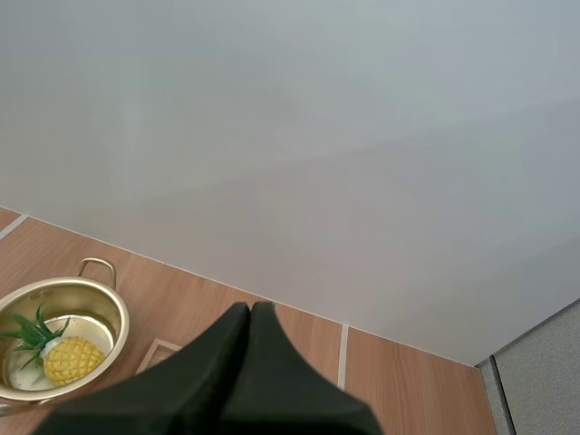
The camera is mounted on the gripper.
(1) Could you check if point (226,164) is closer to the camera than 100 cm? Write 1 for yes and 0 for no.
Solution: 1
(2) From this vantage point, how far off is point (163,50)? Give it in cm. Reply in plain English.
Solution: The estimated depth of point (163,50) from the camera is 37.5 cm.
(3) So how far away from us is point (172,111) in this picture? Give it in cm. Reply in plain English.
Solution: Point (172,111) lies at roughly 42.2 cm from the camera.
(4) Depth to point (250,198), please. Give it in cm. Reply in plain English.
Solution: The range from the camera to point (250,198) is 49.0 cm.
(5) What depth does the camera see point (491,26) at? Give it in cm. Reply in plain English.
Solution: Along the camera's viewing axis, point (491,26) is 30.1 cm out.
(6) Find how much deeper point (204,230) is than point (269,334) in this image. Give it in cm. Reply in plain English.
Solution: Compared with point (269,334), point (204,230) is farther from the lens by 46.5 cm.
(7) What's the 3D distance point (163,50) to point (204,230)? Give it in cm. Reply in plain English.
Solution: The straight-line distance between point (163,50) and point (204,230) is 26.8 cm.
